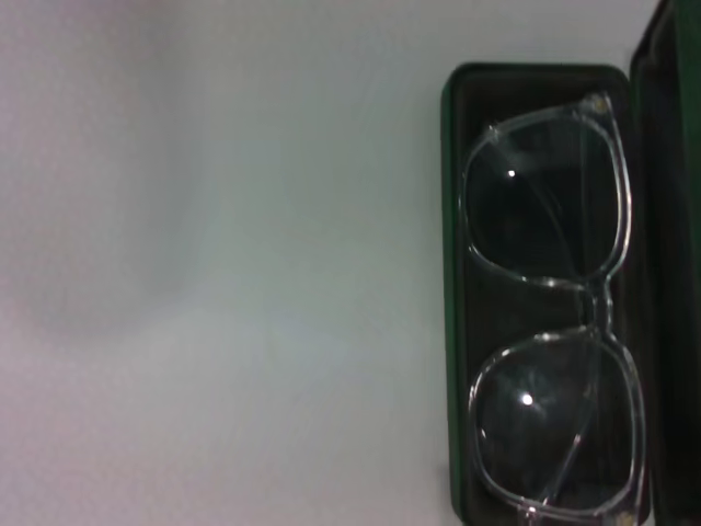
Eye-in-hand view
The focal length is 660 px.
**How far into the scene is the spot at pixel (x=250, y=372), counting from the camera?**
23 cm

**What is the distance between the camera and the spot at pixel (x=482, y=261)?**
23 cm

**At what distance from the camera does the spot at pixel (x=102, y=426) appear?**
23 cm

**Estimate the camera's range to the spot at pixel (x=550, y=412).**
23 cm

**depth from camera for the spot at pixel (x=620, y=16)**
26 cm

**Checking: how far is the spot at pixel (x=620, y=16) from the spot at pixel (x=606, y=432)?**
16 cm

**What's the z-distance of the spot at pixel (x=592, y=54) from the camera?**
26 cm

